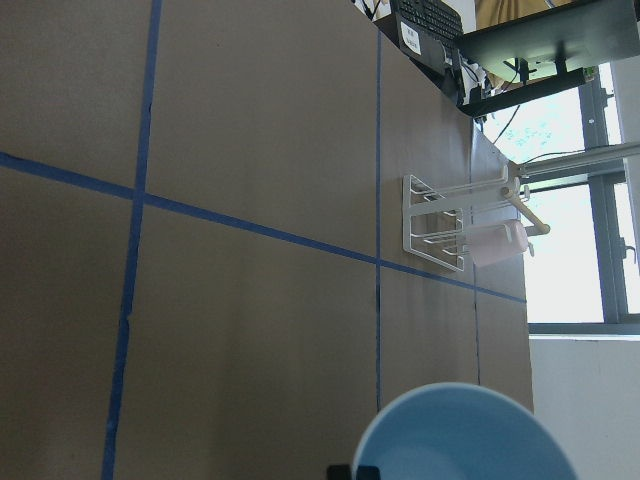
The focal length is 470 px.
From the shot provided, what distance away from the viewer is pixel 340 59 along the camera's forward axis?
26.76 inches

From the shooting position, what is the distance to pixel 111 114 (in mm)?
388

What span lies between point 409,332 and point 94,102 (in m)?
0.563

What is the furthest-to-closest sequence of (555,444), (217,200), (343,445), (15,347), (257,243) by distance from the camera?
(343,445) > (257,243) > (217,200) > (15,347) > (555,444)

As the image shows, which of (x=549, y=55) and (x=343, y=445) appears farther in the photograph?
(x=549, y=55)

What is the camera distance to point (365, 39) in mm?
746

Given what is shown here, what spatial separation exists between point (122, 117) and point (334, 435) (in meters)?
0.430

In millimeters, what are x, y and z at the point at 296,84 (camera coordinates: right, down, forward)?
(-31, -201, 591)

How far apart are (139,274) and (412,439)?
0.263m

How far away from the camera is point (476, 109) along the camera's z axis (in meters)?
1.213

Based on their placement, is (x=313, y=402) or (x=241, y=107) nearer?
(x=241, y=107)

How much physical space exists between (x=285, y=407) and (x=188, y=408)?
0.426ft

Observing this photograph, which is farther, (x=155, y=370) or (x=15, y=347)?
(x=155, y=370)

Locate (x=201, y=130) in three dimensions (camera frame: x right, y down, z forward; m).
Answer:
(-0.118, -0.111, 0.461)

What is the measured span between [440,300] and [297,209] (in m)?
0.416

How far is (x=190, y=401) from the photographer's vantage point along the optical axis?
1.368 feet

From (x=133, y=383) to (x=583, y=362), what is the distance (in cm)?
234.3

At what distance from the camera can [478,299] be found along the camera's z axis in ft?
3.342

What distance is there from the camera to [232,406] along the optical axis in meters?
0.454

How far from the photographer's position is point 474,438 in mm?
240

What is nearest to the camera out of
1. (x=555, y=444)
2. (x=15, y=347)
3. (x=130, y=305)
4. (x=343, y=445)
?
(x=555, y=444)

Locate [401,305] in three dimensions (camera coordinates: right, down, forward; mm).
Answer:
(129, 100, 743)

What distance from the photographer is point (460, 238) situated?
84.1cm
